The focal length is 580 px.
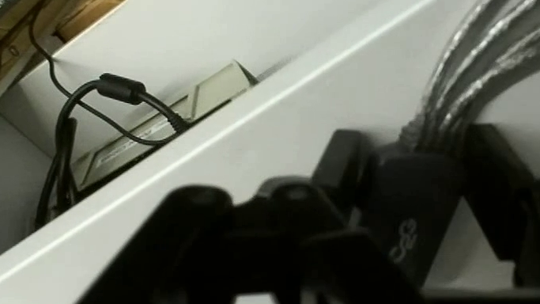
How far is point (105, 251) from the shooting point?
198mm

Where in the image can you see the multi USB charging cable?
(411, 194)

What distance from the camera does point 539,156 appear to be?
0.554 feet

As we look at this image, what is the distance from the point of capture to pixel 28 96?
0.54 m

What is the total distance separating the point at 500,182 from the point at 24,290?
161mm

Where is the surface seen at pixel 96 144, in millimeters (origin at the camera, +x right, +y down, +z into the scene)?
(-152, -7, 524)

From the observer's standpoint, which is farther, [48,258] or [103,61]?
[103,61]

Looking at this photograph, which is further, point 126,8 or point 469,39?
point 126,8

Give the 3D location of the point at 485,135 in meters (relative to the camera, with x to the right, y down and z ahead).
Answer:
(0.059, -0.004, 0.155)

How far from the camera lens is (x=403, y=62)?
0.539 feet

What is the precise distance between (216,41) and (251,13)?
0.04 metres

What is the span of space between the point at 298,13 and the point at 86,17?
0.25m

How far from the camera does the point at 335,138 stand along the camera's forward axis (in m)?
0.17

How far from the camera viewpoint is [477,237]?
4.98 inches

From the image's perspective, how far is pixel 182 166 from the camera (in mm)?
182

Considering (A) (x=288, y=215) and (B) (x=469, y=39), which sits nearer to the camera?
(A) (x=288, y=215)

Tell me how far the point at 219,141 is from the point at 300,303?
7.4cm

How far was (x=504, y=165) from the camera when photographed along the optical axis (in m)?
0.14
